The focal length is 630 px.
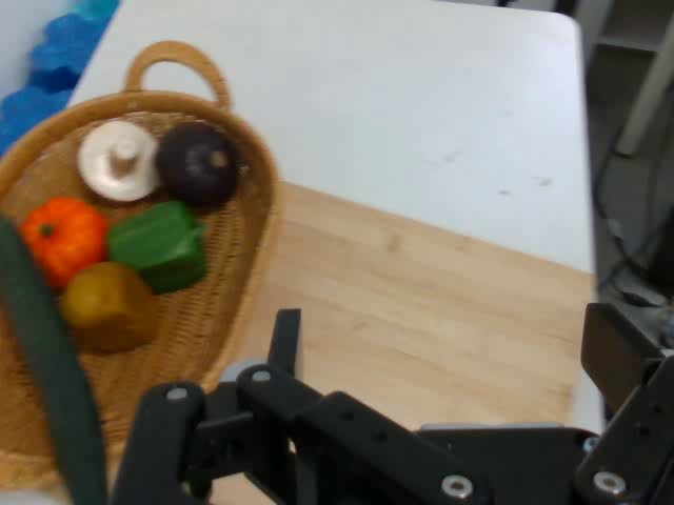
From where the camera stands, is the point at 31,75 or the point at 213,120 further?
the point at 31,75

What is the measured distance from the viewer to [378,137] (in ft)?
2.304

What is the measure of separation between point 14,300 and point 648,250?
1178 millimetres

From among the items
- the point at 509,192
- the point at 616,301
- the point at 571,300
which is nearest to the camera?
the point at 571,300

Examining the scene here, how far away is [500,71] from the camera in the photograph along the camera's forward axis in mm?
760

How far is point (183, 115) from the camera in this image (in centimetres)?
63.2

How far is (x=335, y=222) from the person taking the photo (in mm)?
638

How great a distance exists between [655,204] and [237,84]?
3.285 feet

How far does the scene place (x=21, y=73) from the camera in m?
0.859

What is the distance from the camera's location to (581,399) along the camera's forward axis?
21.46 inches

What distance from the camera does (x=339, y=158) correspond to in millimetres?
685

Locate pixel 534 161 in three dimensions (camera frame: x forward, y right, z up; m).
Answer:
(0.685, 0.211, 0.097)

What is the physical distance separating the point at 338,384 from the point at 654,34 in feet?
4.823

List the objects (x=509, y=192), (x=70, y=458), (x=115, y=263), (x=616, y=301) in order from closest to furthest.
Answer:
1. (x=70, y=458)
2. (x=115, y=263)
3. (x=509, y=192)
4. (x=616, y=301)

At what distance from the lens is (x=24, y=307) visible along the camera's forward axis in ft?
1.588

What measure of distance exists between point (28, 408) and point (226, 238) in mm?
225

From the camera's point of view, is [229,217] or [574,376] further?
[229,217]

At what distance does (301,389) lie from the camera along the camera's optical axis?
0.130 m

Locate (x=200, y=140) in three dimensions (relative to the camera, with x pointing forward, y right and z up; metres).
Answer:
(0.585, -0.126, 0.102)

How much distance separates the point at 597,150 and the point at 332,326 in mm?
1100

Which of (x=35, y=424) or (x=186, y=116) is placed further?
(x=186, y=116)

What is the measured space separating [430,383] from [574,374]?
0.126m

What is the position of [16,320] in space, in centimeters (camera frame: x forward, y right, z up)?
(48.0, -24.0, -5.1)
